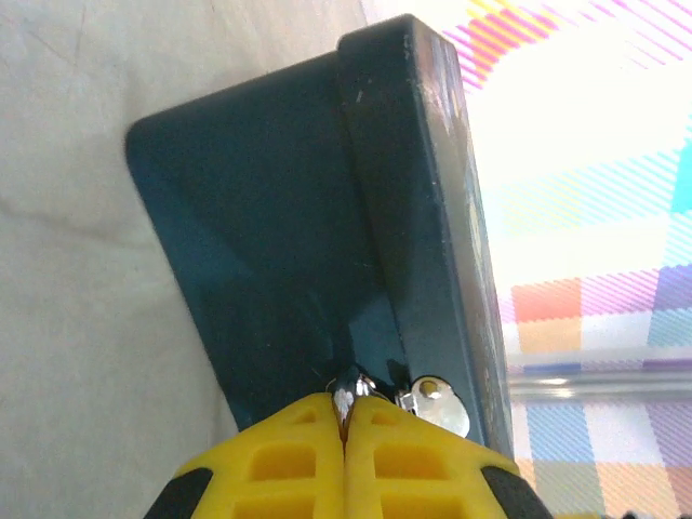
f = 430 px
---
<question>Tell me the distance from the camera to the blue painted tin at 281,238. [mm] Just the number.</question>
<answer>101</answer>
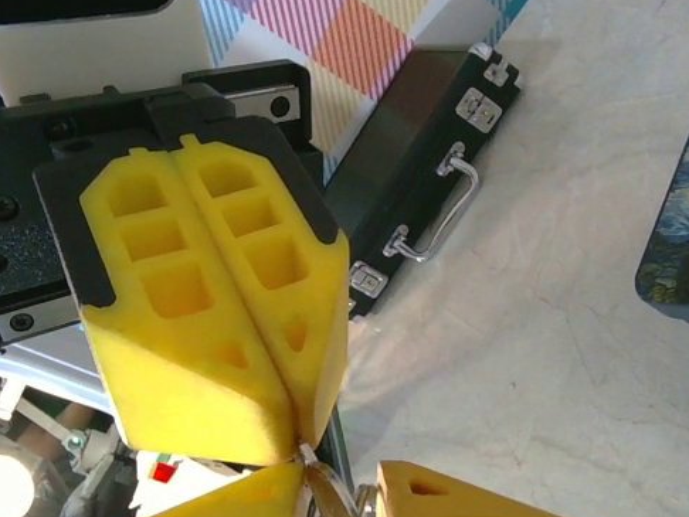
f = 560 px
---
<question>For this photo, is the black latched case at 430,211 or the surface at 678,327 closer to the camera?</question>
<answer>surface at 678,327</answer>
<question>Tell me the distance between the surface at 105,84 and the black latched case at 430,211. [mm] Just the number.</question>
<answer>444</answer>
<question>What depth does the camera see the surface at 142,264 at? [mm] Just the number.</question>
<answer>96</answer>
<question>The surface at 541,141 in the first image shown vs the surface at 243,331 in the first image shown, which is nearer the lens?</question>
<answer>surface at 243,331 in the first image shown</answer>
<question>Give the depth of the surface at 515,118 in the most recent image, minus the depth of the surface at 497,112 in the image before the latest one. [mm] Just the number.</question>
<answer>122</answer>
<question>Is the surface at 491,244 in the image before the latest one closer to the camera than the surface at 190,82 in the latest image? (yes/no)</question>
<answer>no</answer>
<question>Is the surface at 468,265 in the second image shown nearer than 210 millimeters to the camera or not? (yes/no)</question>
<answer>no</answer>
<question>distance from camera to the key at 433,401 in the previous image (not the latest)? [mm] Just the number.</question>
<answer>100</answer>
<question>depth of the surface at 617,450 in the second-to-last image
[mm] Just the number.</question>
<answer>638</answer>
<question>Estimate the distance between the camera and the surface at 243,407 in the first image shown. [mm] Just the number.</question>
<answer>126</answer>
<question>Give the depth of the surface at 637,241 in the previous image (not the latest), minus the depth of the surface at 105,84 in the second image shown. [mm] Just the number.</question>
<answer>363</answer>
